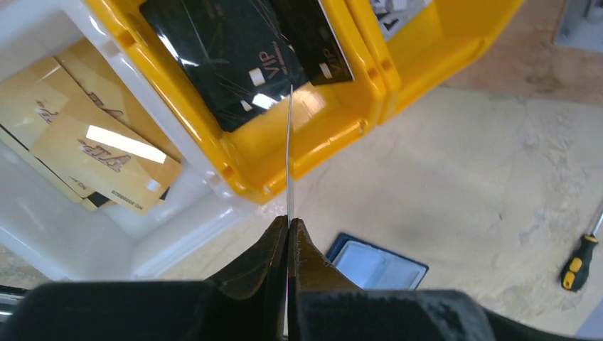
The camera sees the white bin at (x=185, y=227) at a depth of 0.244 meters.
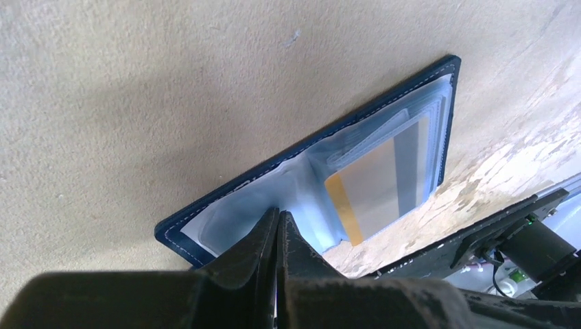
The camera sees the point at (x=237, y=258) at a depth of 0.084 meters.
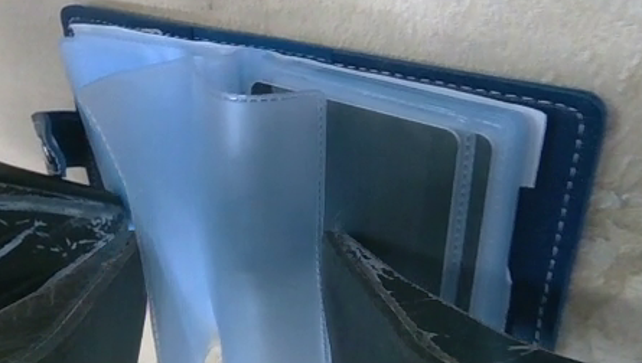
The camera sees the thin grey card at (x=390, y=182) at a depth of 0.142 meters.
